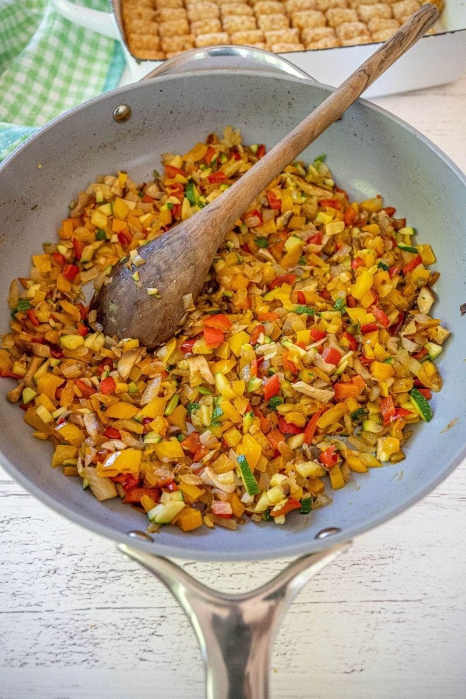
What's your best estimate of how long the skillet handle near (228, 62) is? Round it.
10 cm
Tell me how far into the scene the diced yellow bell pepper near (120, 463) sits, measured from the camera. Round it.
48 cm
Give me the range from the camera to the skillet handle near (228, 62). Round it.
58 cm
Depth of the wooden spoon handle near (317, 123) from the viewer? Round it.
52 cm
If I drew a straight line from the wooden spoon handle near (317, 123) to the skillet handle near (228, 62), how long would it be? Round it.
9 cm
